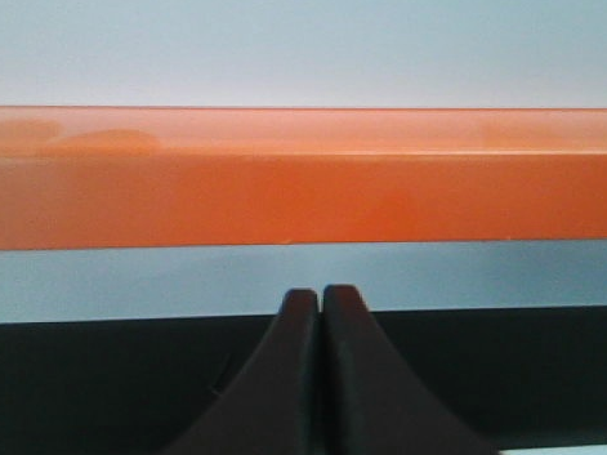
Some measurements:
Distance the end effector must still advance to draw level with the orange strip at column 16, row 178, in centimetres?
Around 2cm.
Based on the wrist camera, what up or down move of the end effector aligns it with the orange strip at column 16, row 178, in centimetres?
Up by 2cm.
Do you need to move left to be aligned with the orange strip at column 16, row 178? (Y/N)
Y.
